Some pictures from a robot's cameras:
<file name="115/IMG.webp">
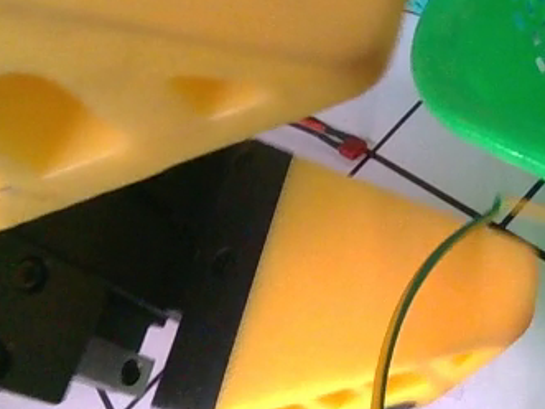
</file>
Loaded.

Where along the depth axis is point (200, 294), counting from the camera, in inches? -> 5
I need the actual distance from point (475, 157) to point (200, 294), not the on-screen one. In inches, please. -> 9
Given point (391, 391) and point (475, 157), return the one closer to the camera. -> point (391, 391)
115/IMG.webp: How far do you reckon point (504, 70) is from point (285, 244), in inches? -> 7
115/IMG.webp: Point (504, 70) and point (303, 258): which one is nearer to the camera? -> point (303, 258)
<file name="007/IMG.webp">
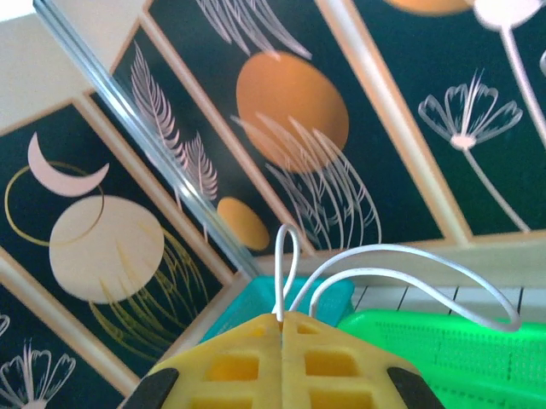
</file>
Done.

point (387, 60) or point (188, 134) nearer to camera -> point (387, 60)
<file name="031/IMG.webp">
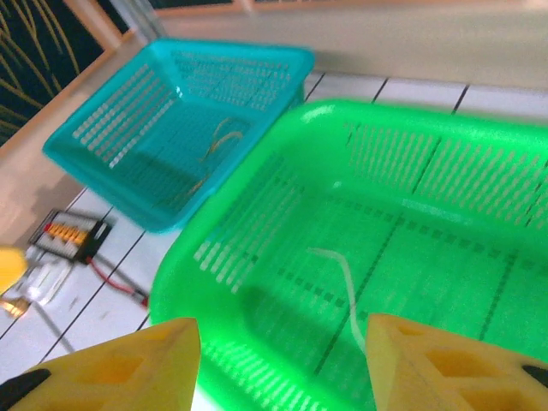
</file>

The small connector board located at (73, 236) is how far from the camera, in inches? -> 19
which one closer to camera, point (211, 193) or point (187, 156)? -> point (211, 193)
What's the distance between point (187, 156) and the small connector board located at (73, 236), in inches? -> 8
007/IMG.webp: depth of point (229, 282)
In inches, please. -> 39
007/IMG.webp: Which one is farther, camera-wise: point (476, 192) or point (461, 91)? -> point (476, 192)
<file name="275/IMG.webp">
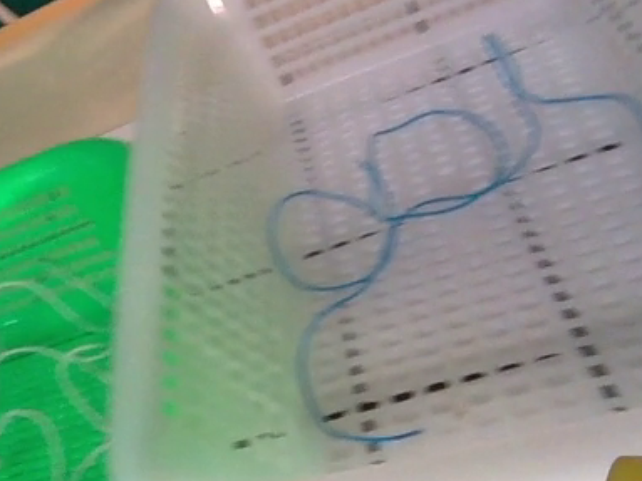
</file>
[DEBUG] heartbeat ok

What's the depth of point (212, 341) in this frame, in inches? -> 11
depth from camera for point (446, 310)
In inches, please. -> 13
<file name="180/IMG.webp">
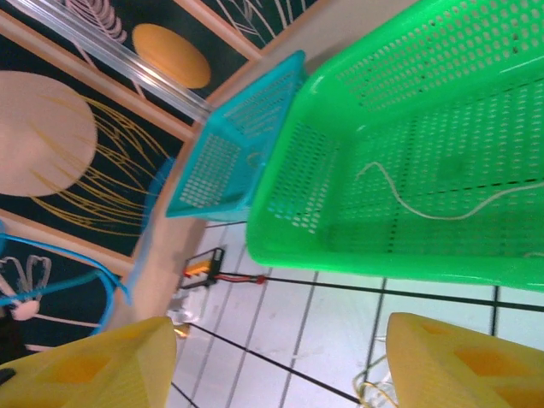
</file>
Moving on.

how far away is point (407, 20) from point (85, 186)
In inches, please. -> 26
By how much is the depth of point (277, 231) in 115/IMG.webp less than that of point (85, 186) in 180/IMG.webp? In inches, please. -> 23
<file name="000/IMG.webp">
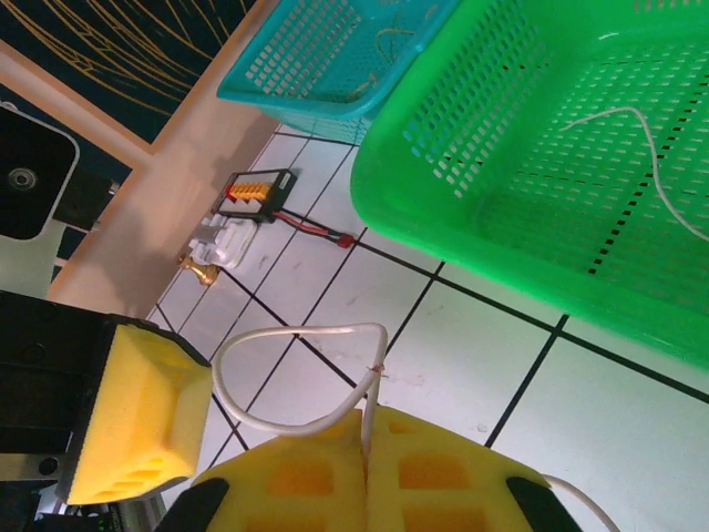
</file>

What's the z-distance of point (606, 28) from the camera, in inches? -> 12
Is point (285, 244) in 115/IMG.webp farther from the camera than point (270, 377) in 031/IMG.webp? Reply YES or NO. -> NO
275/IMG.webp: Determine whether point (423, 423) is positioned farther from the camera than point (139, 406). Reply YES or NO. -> YES
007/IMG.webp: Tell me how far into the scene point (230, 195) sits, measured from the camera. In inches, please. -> 34
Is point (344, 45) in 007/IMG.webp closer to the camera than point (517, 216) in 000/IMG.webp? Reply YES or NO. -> NO
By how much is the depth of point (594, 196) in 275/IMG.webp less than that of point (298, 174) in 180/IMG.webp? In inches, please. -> 4
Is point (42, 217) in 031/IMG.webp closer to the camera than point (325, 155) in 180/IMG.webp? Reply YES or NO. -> NO
